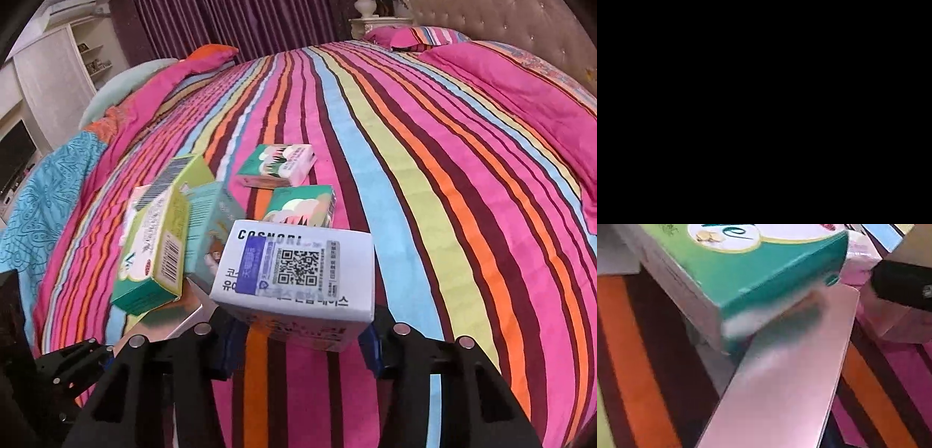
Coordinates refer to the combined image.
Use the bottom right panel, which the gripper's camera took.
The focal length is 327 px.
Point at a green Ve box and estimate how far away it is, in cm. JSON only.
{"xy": [725, 236], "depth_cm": 9.8}
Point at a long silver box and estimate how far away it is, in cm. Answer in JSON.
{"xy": [778, 396], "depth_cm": 9.4}
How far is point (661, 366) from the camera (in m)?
0.138
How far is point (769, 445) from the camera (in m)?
0.086
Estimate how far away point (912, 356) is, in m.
0.170
